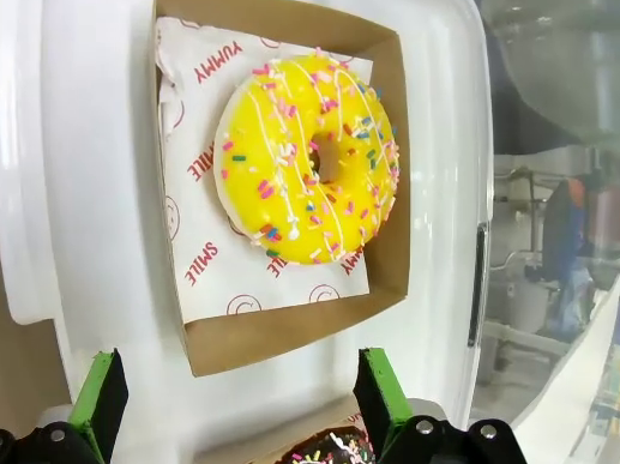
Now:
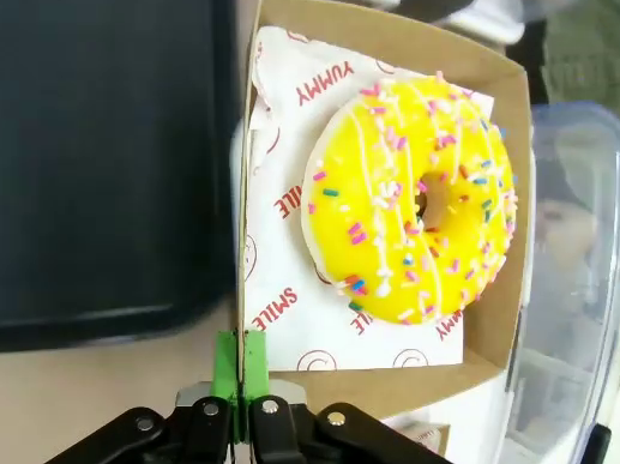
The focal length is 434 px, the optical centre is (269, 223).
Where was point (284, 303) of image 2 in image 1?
moved
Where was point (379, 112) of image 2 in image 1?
moved
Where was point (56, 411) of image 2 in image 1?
out of view
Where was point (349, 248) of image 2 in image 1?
moved
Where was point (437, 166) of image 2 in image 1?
moved
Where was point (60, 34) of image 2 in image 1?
out of view
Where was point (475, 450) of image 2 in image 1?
hidden
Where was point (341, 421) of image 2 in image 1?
on the gripper
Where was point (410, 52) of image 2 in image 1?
moved
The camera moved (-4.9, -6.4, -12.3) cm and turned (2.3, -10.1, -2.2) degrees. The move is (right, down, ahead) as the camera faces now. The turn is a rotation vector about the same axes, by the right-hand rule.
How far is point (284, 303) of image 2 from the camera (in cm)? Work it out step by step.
Match in image 1: it moved, so can't triangulate
Depth by eye ~ 15.9 cm
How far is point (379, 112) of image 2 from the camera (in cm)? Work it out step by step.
Match in image 1: it moved, so can't triangulate
Depth by eye ~ 13.7 cm
